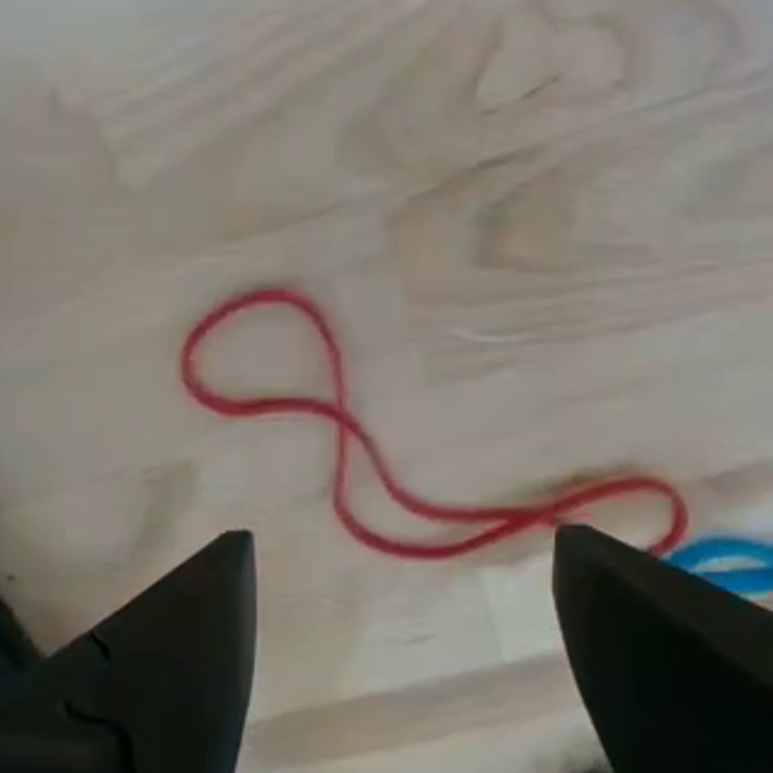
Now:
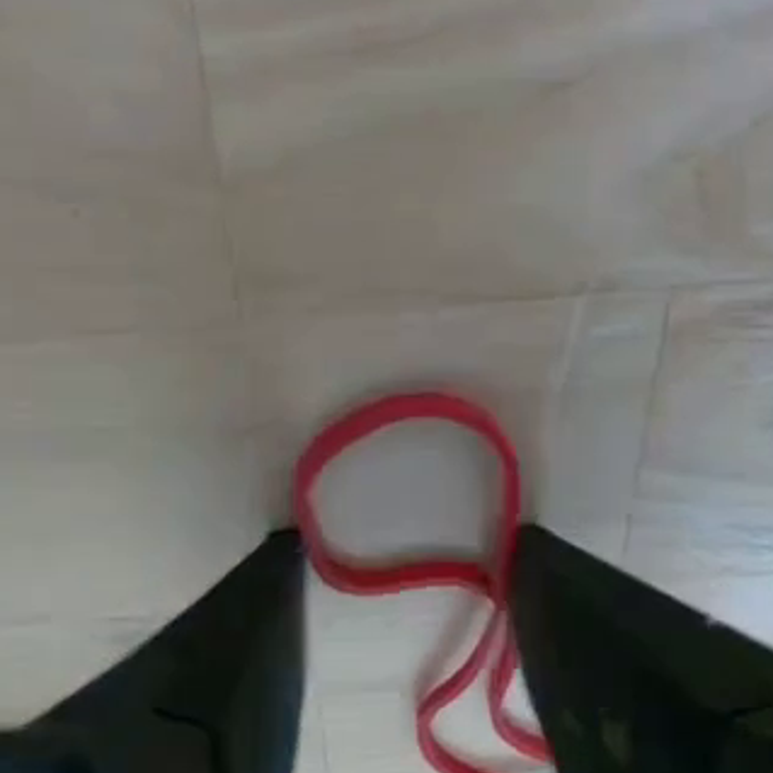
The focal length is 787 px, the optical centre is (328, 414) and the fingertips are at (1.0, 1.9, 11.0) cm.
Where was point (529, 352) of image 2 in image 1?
[311, 251]
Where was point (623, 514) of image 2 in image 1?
[409, 339]
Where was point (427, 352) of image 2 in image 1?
[252, 264]
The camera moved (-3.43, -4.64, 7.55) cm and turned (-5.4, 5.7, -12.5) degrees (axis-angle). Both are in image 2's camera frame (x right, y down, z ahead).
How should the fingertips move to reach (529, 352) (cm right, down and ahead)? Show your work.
Same point in image 1: (311, 251)
Lens distortion: small
Without the rotation = (311, 251) rotated by (5.4, -5.7, 12.5) degrees = (277, 163)
Disparity in x = 277 - 529 = -252 px
Pixels from centre = 277 - 328 = -51 px
Depth = (focal length · move right - pixels from centre · move ahead) / disparity = (787 · (-3.43) - (-51) · 7.55) / (-252) = (-2699.41 - (-385.05)) / (-252) = -2314.36 / (-252) = 9.2 cm
Right of the camera = (x - centre x) · depth / focal length = (529 - 328) · 9.2 / 787 = 2.3 cm
Down from the camera = (y - centre y) · depth / focal length = (352 - 414) · 9.2 / 787 = -0.7 cm
Offset = (right, down, depth) - fingertips = (2.3, -0.7, 9.2) - (1.0, 1.9, 11.0) = (1.3, -2.6, -1.8) cm
Between the fingers? no
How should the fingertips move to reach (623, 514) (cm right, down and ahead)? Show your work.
Same point in image 1: (409, 339)
Lens distortion: small
Without the rotation = (409, 339) rotated by (5.4, -5.7, 12.5) degrees = (354, 276)
Disparity in x = 354 - 623 = -269 px
Pixels from centre = 354 - 328 = 26 px
Depth = (focal length · move right - pixels from centre · move ahead) / disparity = (787 · (-3.43) - 26 · 7.55) / (-269) = (-2699.41 - 196.3) / (-269) = -2895.71 / (-269) = 10.8 cm
Right of the camera = (x - centre x) · depth / focal length = (623 - 328) · 10.8 / 787 = 4.0 cm
Down from the camera = (y - centre y) · depth / focal length = (514 - 414) · 10.8 / 787 = 1.4 cm
Offset = (right, down, depth) - fingertips = (4.0, 1.4, 10.8) - (1.0, 1.9, 11.0) = (3.0, -0.5, -0.2) cm
Between the fingers? maybe
